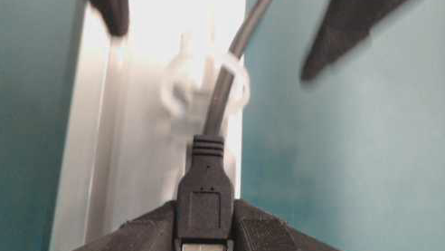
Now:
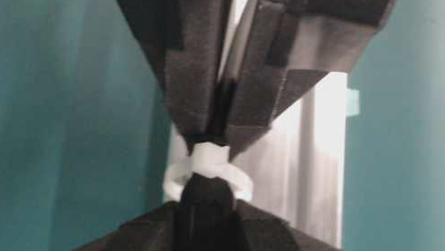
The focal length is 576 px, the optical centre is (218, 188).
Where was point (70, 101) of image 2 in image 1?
out of view
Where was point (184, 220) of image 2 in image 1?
moved
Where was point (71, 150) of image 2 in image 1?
out of view
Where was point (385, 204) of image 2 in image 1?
out of view
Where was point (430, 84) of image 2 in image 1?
out of view
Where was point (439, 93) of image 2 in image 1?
out of view
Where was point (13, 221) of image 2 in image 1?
out of view
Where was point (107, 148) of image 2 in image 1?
out of view
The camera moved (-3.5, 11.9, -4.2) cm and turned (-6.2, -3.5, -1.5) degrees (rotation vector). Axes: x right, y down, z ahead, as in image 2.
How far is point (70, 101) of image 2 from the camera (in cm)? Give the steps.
Match in image 1: out of view, so can't triangulate
Estimated depth ≈ 23.0 cm
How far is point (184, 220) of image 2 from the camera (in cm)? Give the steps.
Match in image 1: it moved, so can't triangulate
Estimated depth ≈ 15.5 cm
